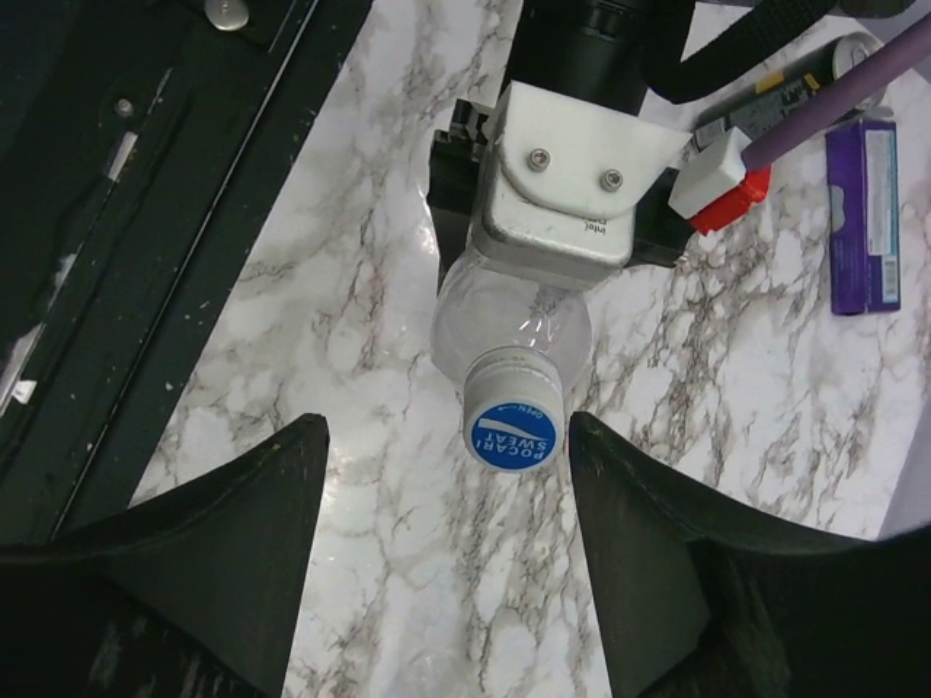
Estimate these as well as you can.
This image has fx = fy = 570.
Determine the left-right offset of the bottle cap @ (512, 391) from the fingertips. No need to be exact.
Right 18 mm

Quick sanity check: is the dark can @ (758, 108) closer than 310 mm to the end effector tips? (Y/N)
N

